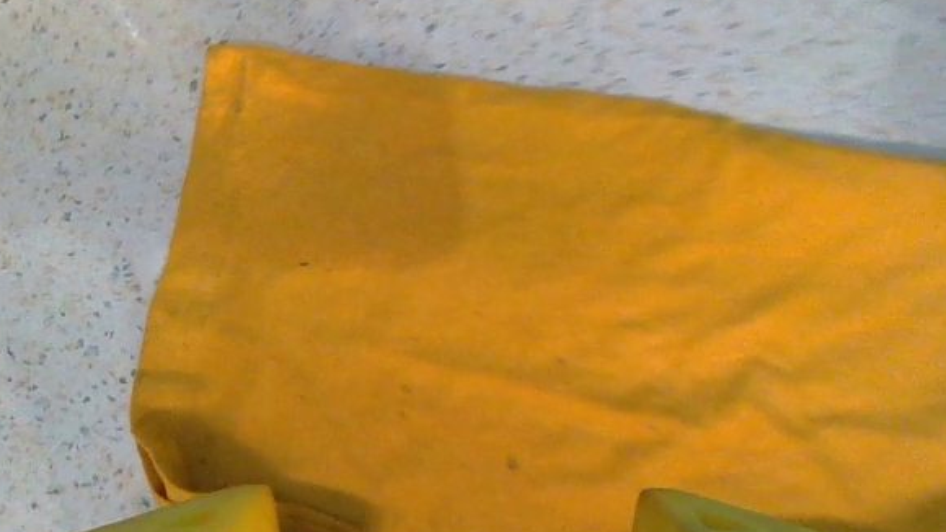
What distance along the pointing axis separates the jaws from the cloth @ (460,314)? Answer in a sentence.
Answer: That'd be 128 mm.
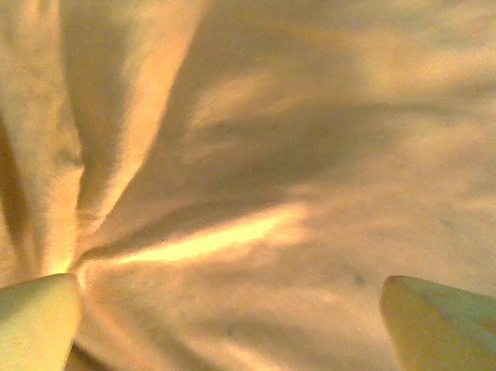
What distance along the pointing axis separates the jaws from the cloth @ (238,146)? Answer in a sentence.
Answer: That'd be 46 mm.
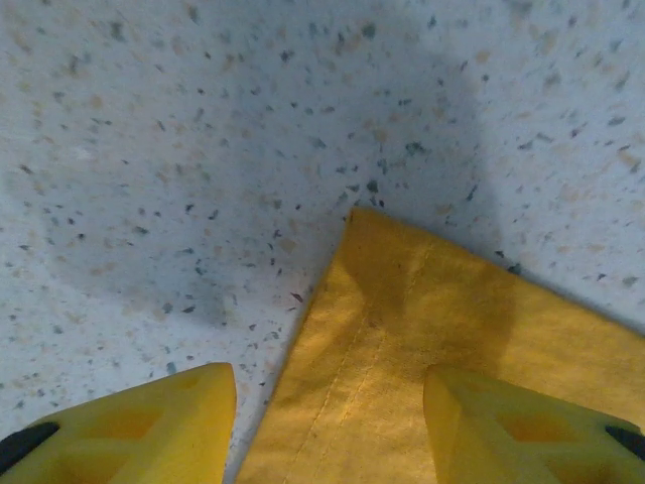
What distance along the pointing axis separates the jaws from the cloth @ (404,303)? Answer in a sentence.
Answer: That'd be 10 mm.
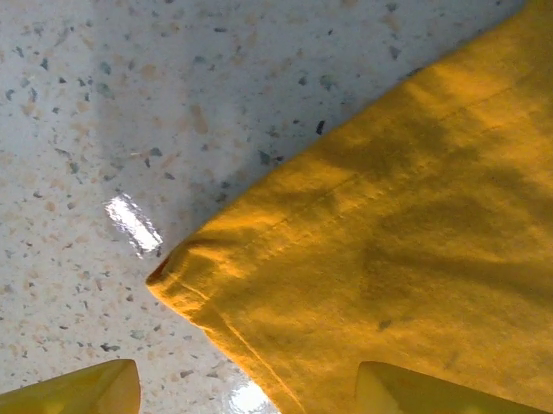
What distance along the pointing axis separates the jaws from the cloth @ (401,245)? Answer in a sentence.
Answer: That'd be 23 mm.
